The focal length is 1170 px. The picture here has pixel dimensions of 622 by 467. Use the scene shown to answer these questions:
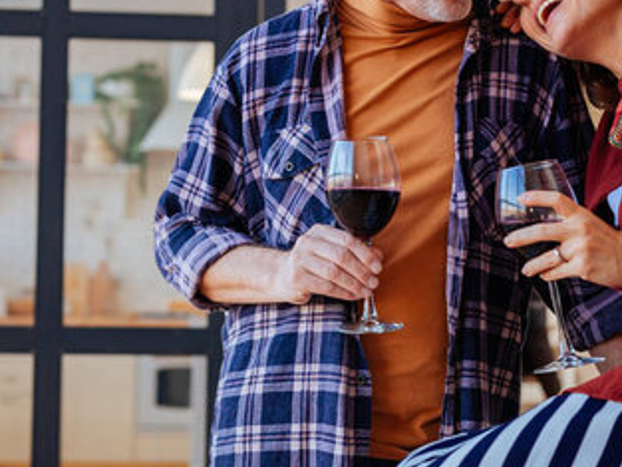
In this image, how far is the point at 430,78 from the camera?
5.76 ft

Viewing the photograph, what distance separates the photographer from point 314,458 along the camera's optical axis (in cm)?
163

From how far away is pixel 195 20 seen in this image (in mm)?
2396

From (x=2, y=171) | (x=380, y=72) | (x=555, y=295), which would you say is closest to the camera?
(x=555, y=295)

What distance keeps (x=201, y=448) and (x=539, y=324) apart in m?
0.78

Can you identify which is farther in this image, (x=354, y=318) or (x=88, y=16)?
(x=88, y=16)

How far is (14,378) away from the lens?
7.72 feet

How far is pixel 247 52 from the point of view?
1.84 m

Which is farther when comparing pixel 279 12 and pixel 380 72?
pixel 279 12

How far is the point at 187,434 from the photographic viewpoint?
7.78 feet

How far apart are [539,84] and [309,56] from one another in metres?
0.35

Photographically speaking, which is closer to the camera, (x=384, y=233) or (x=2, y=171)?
(x=384, y=233)

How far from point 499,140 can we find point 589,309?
0.27 meters

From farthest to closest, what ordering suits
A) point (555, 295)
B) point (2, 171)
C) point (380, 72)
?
point (2, 171) → point (380, 72) → point (555, 295)

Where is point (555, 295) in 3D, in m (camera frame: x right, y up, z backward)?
(0.31, -0.08, -1.48)

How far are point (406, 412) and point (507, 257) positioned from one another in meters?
0.27

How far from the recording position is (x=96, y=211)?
2.37 metres

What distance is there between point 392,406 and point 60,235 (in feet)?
3.14

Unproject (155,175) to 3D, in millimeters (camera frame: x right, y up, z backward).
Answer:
(-316, 118, -2381)

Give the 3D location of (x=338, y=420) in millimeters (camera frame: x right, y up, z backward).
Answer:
(37, -252, -1597)

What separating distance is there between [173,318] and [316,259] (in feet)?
3.10

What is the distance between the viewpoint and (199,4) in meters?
2.40

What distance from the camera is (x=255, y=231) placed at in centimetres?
181
